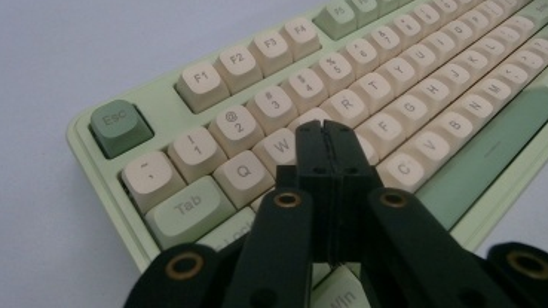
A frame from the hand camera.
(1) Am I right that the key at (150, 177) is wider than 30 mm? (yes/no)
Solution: No
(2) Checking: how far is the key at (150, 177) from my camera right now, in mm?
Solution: Estimated at 115 mm.
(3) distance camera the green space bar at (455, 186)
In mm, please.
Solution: I'd say 130 mm.
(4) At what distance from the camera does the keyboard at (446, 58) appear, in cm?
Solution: Roughly 17.7 cm from the viewpoint.
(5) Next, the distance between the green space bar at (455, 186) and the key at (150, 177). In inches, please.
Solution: ~4.6 in
